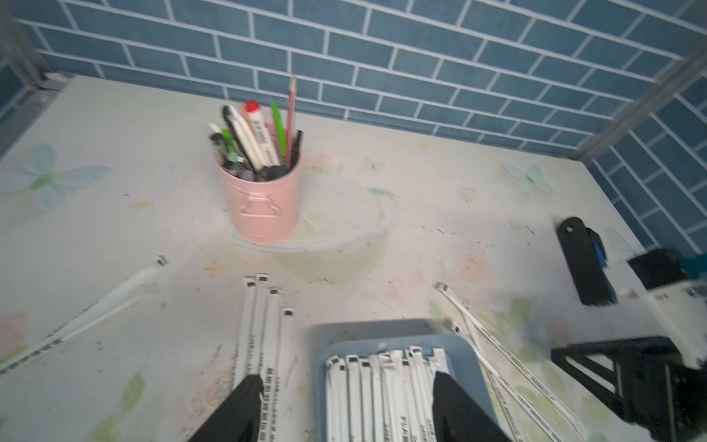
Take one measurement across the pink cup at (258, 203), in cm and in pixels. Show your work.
Real span: about 8.2 cm
Endpoints: (229, 207), (298, 198)
Span in pixels = sqrt((298 - 229)^2 + (207 - 198)^2) = 70 px
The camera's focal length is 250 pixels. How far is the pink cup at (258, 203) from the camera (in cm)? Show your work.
Depth = focal length * real span / span in pixels = 250 * 8.2 / 70 = 29.3 cm
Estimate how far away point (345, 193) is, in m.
0.42
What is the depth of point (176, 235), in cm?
31.9
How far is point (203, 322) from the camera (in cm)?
27.7
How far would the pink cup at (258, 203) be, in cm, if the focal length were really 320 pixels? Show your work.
Depth = focal length * real span / span in pixels = 320 * 8.2 / 70 = 37.5 cm
